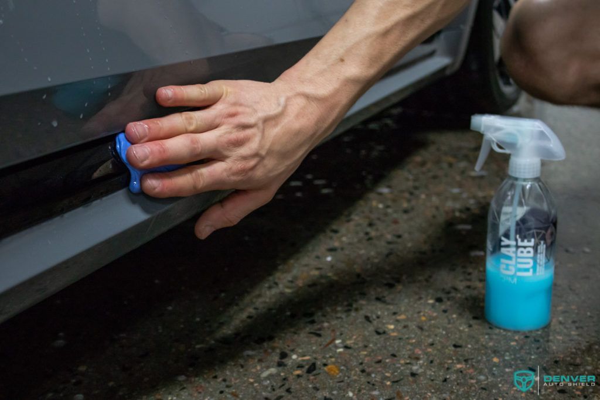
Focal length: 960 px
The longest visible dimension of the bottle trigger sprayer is 24.0 cm.
